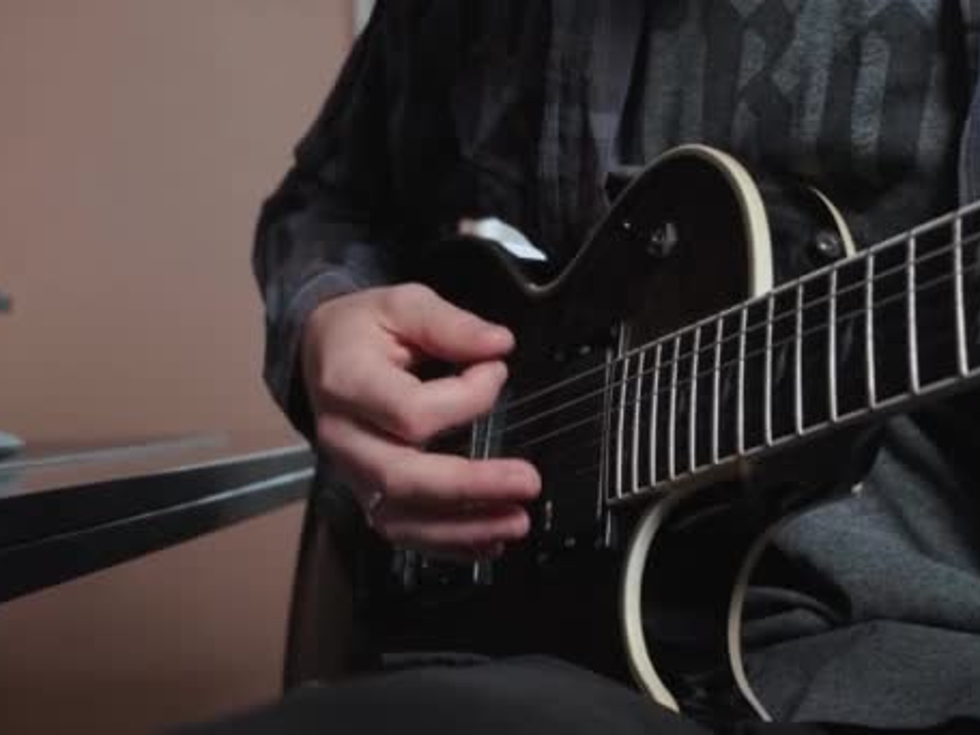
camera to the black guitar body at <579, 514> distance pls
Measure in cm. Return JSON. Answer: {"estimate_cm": 70.3}
